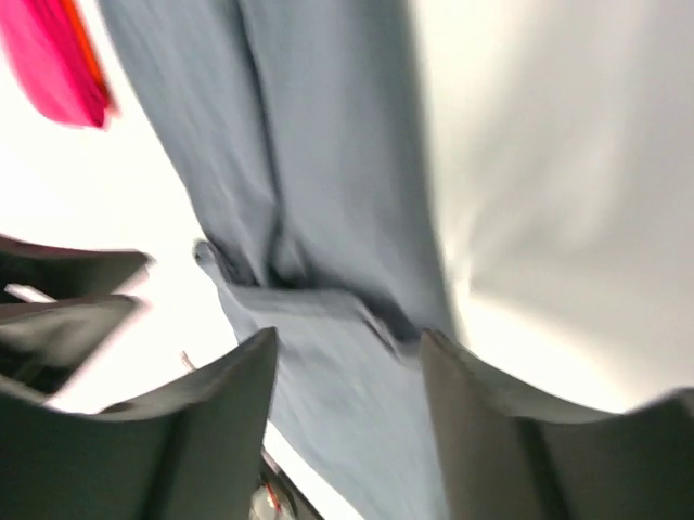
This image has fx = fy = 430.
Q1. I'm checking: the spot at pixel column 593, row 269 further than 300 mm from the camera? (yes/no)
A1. No.

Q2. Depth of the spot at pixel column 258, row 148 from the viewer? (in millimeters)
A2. That's 224 mm.

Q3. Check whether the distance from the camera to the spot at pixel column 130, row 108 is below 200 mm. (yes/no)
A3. No.

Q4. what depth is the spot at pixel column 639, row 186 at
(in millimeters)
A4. Somewhere near 110 mm.

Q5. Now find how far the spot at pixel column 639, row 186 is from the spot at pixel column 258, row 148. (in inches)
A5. 6.9 in or so.

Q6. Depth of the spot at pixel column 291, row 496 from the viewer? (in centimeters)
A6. I'd say 63.7 cm.

